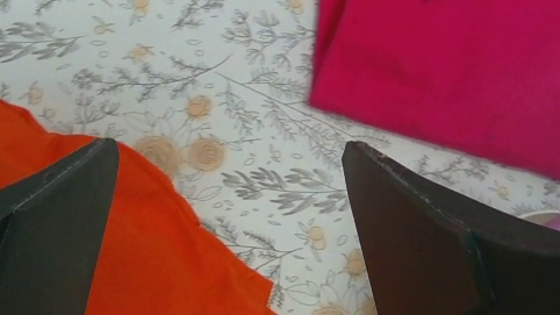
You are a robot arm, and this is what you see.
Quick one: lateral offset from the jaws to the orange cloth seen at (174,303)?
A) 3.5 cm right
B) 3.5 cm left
B
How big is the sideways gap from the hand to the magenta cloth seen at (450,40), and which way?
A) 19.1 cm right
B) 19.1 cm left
A
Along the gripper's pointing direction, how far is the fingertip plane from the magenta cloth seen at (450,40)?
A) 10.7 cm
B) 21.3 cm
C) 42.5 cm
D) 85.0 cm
B
